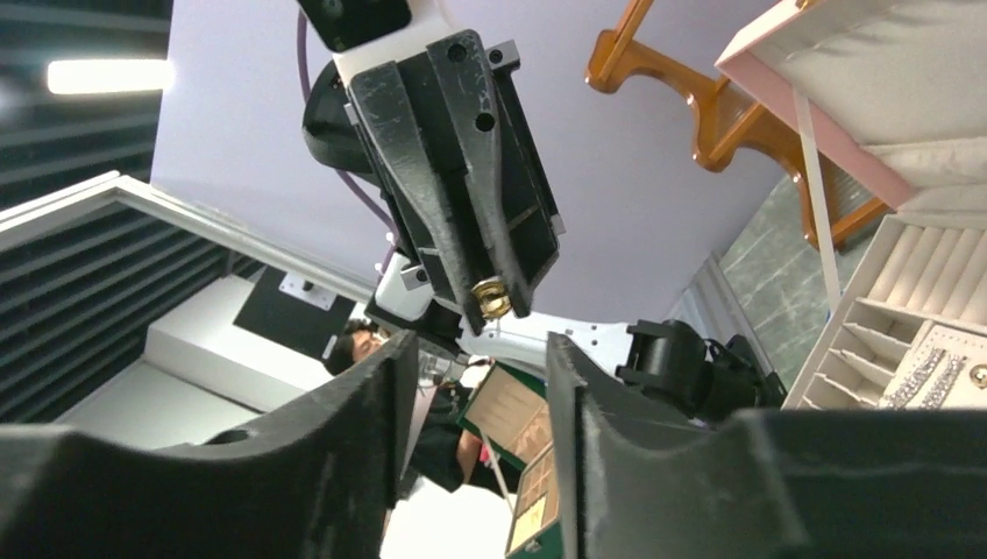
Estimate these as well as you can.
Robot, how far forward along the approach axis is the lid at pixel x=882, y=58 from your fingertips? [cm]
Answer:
About 18.0 cm along the axis.
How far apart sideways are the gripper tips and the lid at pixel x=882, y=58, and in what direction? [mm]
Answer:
Close to 208 mm right.
